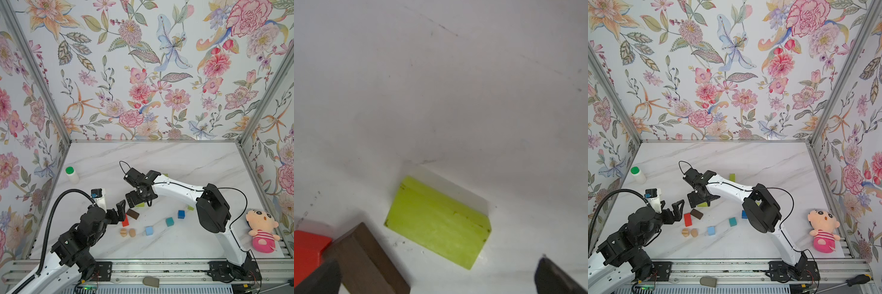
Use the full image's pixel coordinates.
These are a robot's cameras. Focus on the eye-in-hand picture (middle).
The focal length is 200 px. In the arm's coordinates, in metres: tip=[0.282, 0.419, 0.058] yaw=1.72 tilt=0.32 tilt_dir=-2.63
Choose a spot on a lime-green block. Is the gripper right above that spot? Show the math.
Lime-green block: pixel (438, 224)
Spot straight below the gripper: (440, 236)
Error right in the image ≈ -0.002 m
Error up in the image ≈ 0.007 m
Image right, in the arm's axes = (cos(yaw), sin(yaw)) = (cos(1.72), sin(1.72)) = (-0.149, 0.989)
Image up, in the arm's axes = (-sin(yaw), cos(yaw)) = (-0.989, -0.149)
Move = error right * image right + error up * image up = -0.002 * (-0.149, 0.989) + 0.007 * (-0.989, -0.149) = (-0.007, -0.003) m
Target = tip + move = (0.282, 0.419) + (-0.007, -0.003) = (0.275, 0.416) m
Length of the move = sqrt((-0.007)^2 + (-0.003)^2) = 0.008 m
Lined up (within 0.02 m)? 0.008 < 0.02, so yes
